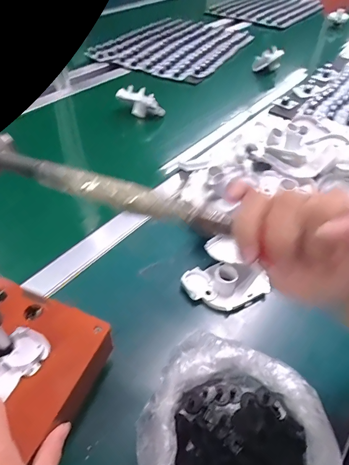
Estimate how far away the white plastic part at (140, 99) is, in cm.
71.7
